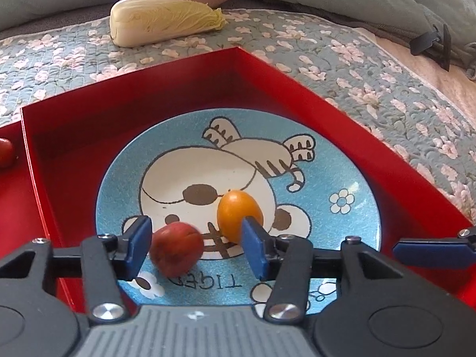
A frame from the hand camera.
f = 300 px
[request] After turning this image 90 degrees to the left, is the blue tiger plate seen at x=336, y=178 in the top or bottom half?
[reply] Top
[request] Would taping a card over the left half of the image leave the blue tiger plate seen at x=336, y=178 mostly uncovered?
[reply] Yes
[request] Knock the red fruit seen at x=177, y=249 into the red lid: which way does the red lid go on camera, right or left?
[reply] Left
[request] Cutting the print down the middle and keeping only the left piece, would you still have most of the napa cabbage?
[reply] Yes
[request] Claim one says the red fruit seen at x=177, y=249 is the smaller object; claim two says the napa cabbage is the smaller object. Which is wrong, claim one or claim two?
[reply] Claim two
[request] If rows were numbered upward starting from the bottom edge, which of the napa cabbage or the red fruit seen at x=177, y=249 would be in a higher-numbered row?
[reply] The napa cabbage
